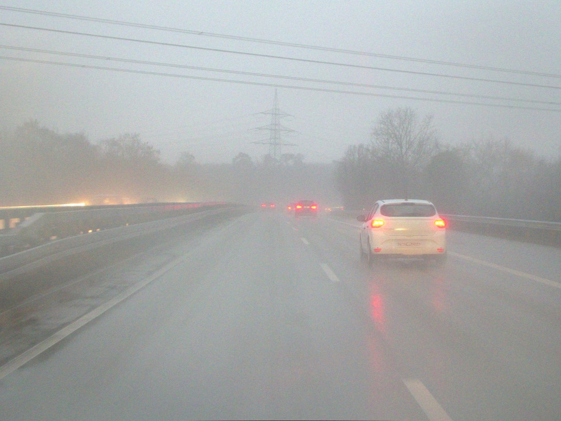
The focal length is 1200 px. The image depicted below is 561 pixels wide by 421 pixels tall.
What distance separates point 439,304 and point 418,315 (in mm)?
507

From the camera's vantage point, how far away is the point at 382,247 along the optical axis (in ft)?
82.9

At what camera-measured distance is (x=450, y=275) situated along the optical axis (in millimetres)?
24986

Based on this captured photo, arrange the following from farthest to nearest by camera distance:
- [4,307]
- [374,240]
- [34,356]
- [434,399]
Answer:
[374,240] → [4,307] → [34,356] → [434,399]

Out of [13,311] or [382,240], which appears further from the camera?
[382,240]

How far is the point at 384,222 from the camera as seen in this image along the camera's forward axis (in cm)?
2542

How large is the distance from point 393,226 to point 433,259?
42.4 inches

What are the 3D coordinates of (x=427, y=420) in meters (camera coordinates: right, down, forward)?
(1.01, 1.44, 8.27)

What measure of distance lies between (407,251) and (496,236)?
6.21 ft

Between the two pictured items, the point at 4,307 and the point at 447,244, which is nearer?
the point at 4,307

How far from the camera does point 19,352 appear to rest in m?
11.5

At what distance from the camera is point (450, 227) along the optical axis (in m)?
25.1

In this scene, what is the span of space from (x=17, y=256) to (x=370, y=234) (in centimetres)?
1033

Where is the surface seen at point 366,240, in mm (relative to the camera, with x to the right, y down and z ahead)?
(1816, 618, 25338)

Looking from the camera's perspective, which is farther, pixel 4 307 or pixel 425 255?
pixel 425 255

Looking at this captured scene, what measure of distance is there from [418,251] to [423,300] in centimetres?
103

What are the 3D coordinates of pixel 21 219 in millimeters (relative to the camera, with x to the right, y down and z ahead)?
(-4602, 158, 21368)

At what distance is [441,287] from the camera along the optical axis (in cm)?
2519

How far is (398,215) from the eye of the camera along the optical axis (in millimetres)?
25231

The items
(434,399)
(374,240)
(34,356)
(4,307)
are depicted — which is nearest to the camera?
(434,399)

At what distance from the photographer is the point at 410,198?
83.0ft

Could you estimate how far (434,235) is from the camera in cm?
2507

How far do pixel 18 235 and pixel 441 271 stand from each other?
29.1 ft
